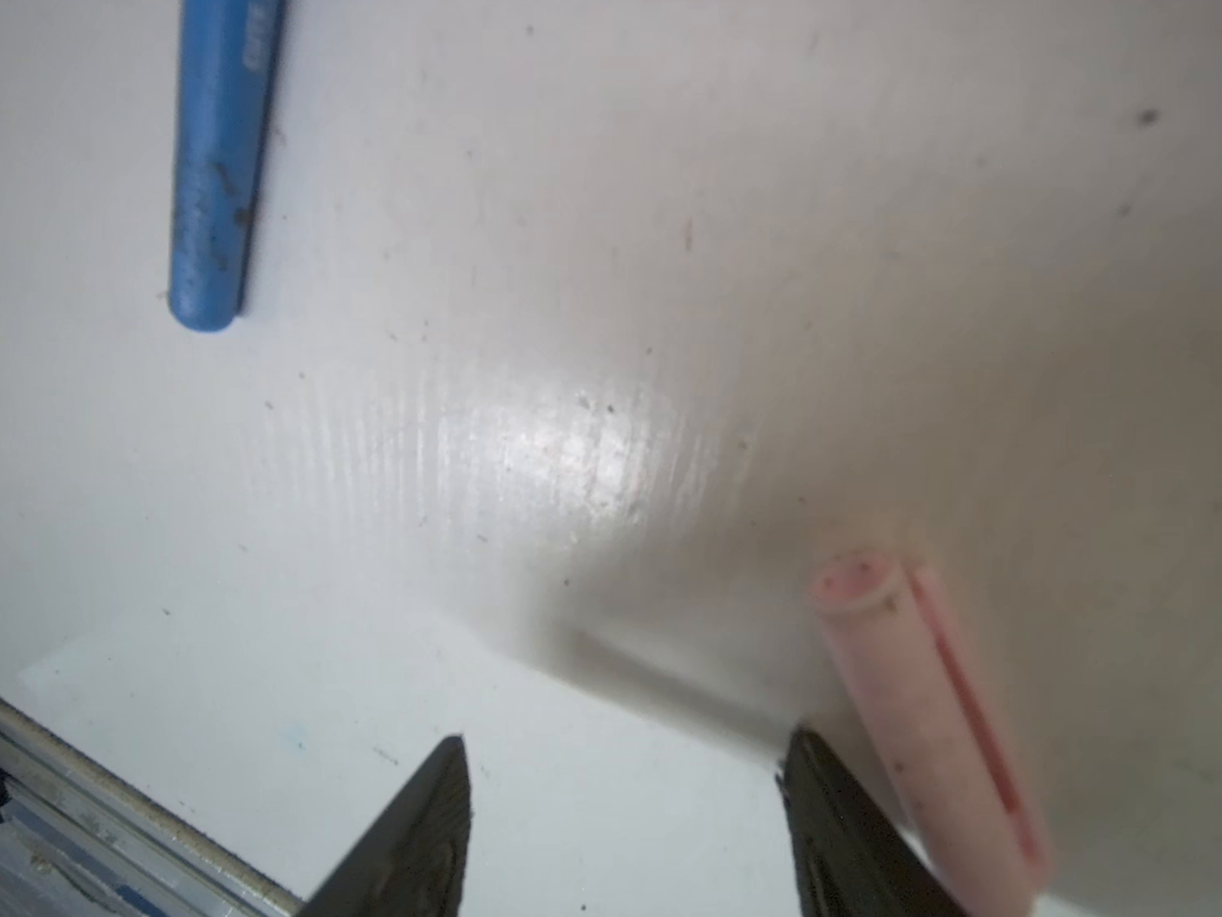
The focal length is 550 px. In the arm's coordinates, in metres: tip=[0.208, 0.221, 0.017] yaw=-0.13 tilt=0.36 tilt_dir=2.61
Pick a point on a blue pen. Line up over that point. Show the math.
Blue pen: pixel (234, 10)
Spot straight below the gripper: (647, 713)
Offset right in the image: about -0.058 m
Offset up in the image: about 0.109 m
Image right, in the arm's axes = (cos(yaw), sin(yaw)) = (cos(-0.13), sin(-0.13)) = (0.992, -0.130)
Image up, in the arm's axes = (-sin(yaw), cos(yaw)) = (0.130, 0.992)
Move = offset right * image right + offset up * image up = -0.058 * (0.992, -0.130) + 0.109 * (0.130, 0.992) = (-0.043, 0.116) m
Goal = tip + move = (0.208, 0.221) + (-0.043, 0.116) = (0.165, 0.337) m
Length of the move = sqrt((-0.043)^2 + 0.116^2) = 0.124 m
Already lined up (within 0.02 m)? 0.124 >= 0.02, so no
